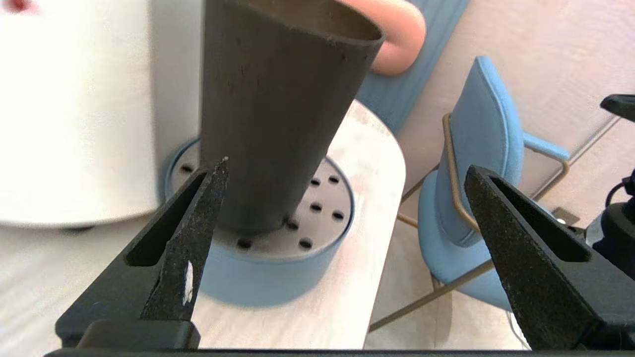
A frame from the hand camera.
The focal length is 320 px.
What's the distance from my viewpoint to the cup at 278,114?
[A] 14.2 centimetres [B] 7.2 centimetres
A
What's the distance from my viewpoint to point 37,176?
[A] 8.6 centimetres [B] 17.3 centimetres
B
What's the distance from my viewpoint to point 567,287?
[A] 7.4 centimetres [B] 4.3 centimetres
A
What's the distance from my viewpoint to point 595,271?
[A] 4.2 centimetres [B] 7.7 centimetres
B
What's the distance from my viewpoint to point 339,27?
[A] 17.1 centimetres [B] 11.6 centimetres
A
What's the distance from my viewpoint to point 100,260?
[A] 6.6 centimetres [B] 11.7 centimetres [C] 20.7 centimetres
C
